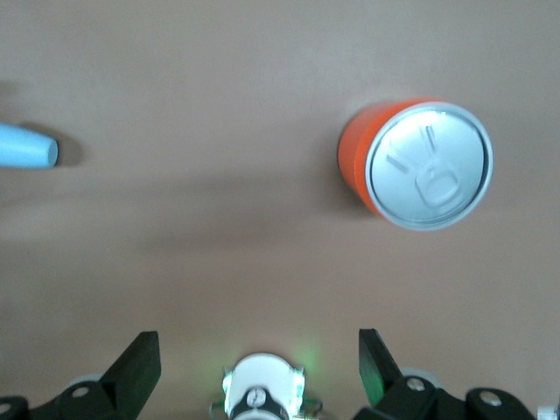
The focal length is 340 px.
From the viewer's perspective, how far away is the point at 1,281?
737mm

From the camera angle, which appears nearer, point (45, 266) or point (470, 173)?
point (470, 173)

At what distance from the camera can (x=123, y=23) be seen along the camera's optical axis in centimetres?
58.5

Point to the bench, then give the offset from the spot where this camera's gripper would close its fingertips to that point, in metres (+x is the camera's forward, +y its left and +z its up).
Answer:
(220, 246), offset (0.534, 0.117, -0.012)

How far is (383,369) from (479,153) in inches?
16.01

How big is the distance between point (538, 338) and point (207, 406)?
770mm

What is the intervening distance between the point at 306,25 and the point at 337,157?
0.765 ft

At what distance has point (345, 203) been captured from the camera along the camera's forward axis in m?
0.66

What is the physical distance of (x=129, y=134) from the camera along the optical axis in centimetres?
63.9

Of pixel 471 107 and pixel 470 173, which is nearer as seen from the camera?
pixel 470 173

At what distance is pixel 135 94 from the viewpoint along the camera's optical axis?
618 mm

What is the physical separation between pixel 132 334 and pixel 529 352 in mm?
889

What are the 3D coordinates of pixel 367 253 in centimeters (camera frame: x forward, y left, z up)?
(69.1, -17.3, -8.6)

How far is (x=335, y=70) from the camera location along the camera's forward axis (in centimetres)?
59.7

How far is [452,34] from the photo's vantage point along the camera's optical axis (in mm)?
575

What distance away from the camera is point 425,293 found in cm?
71.2

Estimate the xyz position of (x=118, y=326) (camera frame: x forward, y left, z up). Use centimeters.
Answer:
(76.0, 37.0, -26.1)

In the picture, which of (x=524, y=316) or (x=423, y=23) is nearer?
(x=423, y=23)
